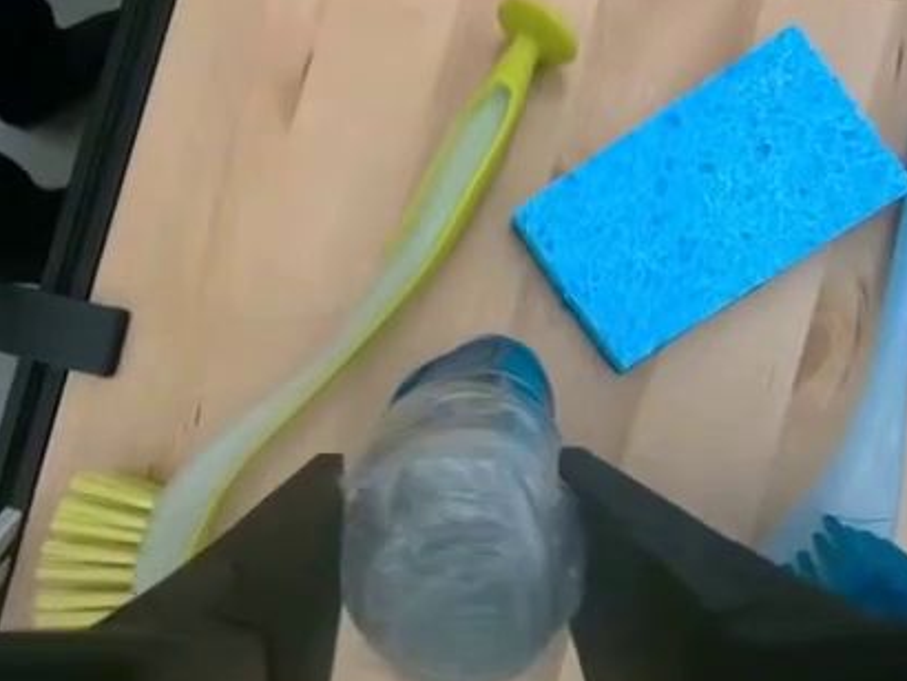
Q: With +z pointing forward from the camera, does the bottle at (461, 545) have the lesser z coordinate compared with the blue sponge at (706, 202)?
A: Yes
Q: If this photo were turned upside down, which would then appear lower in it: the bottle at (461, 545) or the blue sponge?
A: The blue sponge
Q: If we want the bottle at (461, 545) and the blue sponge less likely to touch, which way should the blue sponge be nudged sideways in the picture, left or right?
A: Right
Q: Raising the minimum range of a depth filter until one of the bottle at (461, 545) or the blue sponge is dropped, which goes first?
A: The bottle
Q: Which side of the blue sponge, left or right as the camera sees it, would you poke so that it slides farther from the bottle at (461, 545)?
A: Left
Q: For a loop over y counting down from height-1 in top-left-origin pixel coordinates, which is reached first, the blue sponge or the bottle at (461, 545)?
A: The bottle
